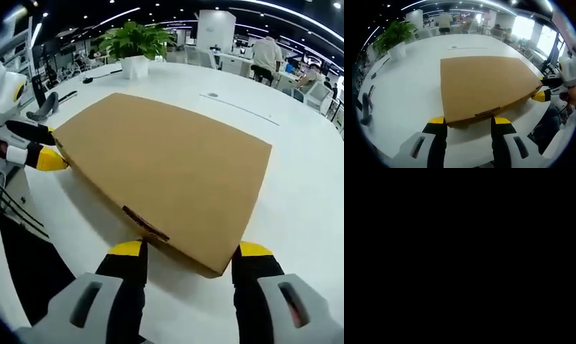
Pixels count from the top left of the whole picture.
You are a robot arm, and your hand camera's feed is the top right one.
1. The white table seen at (404, 87) is how far from the camera?
21.1 centimeters
2. Okay, how far behind point (462, 117) does the closed brown cardboard shoe box seen at (485, 84) sit?
4.1 centimeters
3. distance camera point (489, 143)
13.1 centimeters
4. Does point (419, 87) lie farther from the camera than point (463, 144)?
Yes
